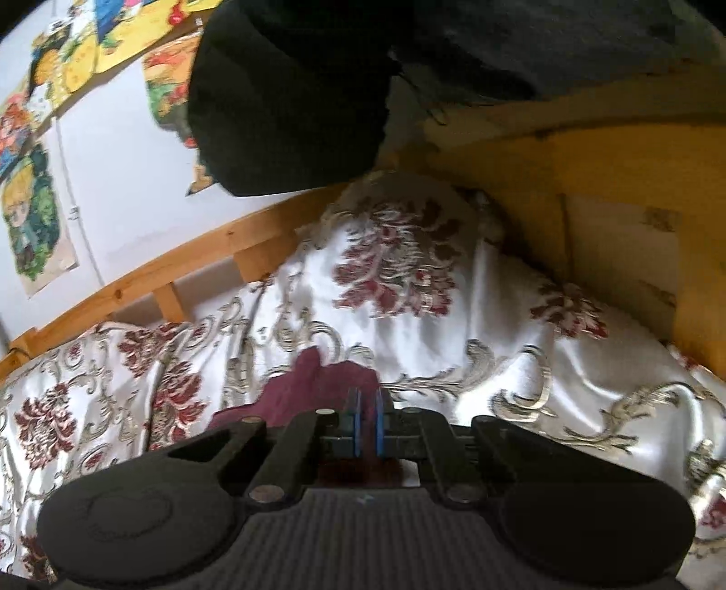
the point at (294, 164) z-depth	314 mm.
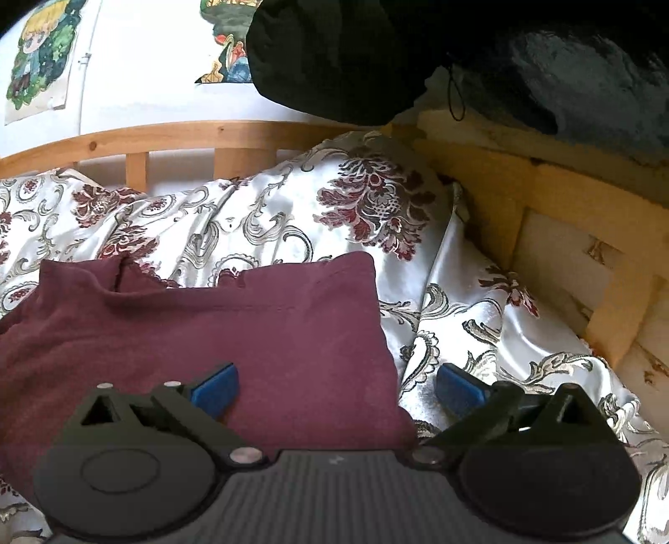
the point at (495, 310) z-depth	212 mm.
